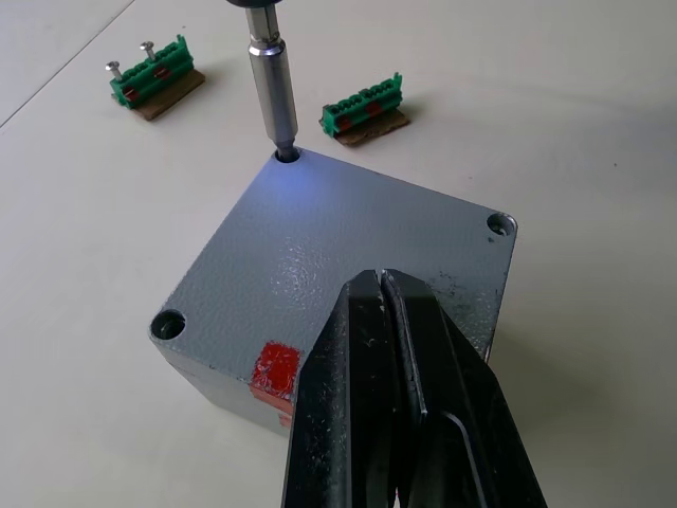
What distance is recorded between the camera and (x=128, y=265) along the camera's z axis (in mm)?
164

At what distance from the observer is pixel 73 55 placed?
0.765ft

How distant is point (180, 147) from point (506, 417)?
0.620 ft

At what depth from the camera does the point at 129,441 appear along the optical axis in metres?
0.129

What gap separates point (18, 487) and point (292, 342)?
0.100 m

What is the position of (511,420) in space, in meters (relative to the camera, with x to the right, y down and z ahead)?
(0.025, 0.024, 0.059)

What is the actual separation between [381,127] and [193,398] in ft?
0.499

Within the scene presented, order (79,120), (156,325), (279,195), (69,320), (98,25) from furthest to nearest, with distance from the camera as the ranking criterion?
(98,25) > (79,120) > (69,320) > (279,195) > (156,325)

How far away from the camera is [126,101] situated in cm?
20.9

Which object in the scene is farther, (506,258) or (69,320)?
(69,320)

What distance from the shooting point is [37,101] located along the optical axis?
0.212m

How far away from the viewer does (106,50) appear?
0.779 feet

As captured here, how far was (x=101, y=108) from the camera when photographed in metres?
0.212

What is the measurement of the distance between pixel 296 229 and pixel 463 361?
0.061 meters

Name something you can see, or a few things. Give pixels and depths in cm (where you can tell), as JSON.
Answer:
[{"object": "box", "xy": [349, 266], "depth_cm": 10.7}, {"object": "table", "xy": [591, 127]}, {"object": "lid", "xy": [318, 248], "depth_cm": 11.0}]

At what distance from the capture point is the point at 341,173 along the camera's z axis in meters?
0.125

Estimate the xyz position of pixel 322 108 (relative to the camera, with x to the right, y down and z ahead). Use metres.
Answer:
(-0.009, -0.076, 0.221)

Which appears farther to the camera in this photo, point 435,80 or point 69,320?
point 435,80
